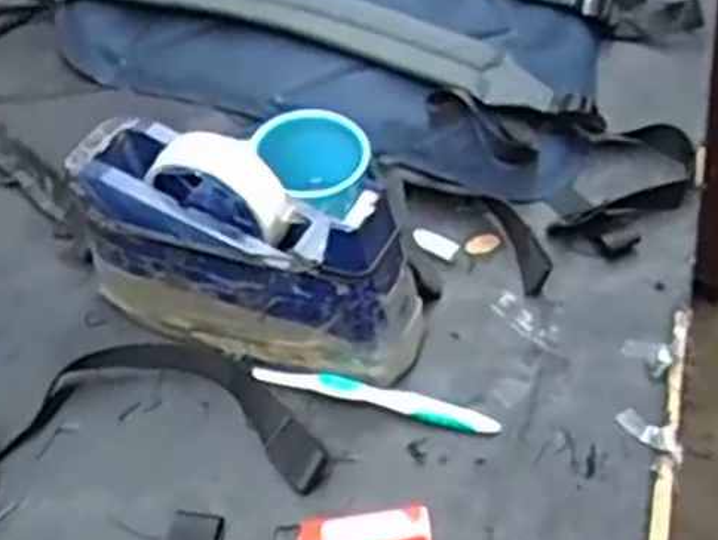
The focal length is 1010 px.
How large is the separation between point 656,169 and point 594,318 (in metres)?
0.155

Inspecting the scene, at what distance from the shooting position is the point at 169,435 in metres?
0.599

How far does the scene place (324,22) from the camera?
0.753 m

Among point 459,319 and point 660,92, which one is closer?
point 459,319

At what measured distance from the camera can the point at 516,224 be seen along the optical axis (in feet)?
2.168

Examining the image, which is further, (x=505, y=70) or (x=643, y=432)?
(x=505, y=70)

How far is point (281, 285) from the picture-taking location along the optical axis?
1.894 ft

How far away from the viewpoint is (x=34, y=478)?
57.7cm

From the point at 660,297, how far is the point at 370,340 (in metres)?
0.199

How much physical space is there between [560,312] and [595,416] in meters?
0.085

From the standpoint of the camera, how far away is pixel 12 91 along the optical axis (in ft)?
2.680

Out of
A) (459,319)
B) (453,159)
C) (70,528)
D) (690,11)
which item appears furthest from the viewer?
(690,11)

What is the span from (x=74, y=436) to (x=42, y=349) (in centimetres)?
7.0

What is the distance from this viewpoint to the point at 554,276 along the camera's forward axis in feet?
2.163

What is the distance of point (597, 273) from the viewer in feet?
2.183

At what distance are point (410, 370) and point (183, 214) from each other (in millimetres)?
163

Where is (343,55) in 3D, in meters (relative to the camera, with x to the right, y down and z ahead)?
(-0.011, -0.159, 0.750)

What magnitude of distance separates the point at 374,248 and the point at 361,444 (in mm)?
118

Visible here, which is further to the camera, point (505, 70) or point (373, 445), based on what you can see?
point (505, 70)

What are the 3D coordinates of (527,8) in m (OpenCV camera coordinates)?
(0.135, -0.210, 0.798)

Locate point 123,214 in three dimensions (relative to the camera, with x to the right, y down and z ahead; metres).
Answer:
(-0.134, -0.032, 0.593)

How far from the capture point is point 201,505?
0.569 metres

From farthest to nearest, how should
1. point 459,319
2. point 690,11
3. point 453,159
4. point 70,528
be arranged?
point 690,11 > point 453,159 > point 459,319 > point 70,528
